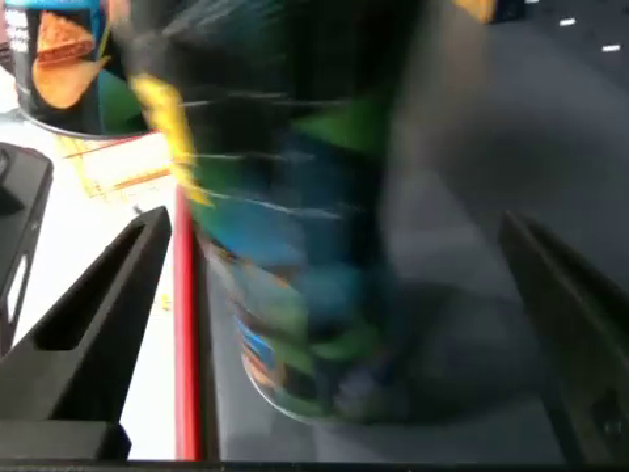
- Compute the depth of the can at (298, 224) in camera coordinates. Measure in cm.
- 9.8 centimeters.
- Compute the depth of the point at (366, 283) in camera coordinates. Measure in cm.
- 11.6 centimeters.
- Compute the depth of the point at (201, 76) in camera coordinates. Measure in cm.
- 8.2 centimeters.
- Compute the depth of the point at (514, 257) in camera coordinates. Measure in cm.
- 11.6 centimeters.
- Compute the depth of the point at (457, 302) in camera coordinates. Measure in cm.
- 19.4 centimeters.
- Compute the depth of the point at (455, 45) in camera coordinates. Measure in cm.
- 35.6 centimeters.
